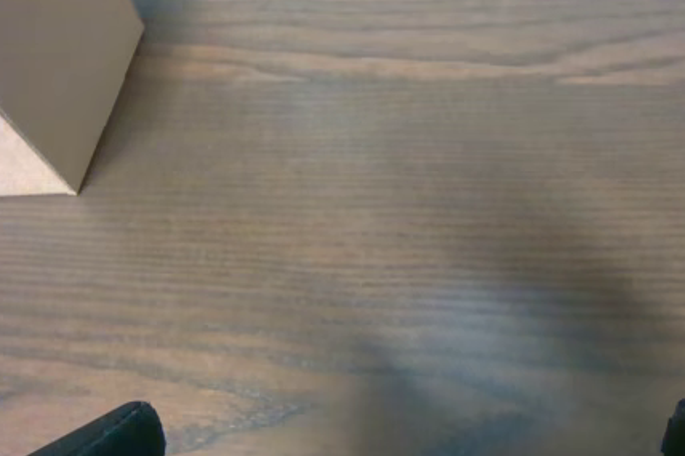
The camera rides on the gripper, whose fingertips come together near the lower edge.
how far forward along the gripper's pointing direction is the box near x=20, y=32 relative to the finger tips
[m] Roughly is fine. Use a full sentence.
Along the gripper's pointing direction, the box lies ahead of the fingertips by 0.16 m.

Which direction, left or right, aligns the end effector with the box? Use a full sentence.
For alignment with the box, the direction of travel is left.

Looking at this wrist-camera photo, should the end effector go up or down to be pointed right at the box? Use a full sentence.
In my own camera frame, to point at the box I have to go up.

